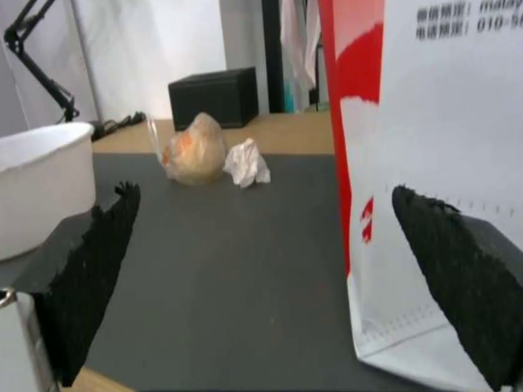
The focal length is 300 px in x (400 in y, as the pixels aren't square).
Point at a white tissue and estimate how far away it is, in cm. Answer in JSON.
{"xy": [246, 166], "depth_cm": 45.4}
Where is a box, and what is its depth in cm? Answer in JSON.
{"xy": [225, 94], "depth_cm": 72.0}
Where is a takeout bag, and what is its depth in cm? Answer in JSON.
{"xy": [429, 51], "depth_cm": 14.7}
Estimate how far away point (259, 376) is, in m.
0.210
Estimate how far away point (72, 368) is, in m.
0.076
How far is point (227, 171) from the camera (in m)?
0.473
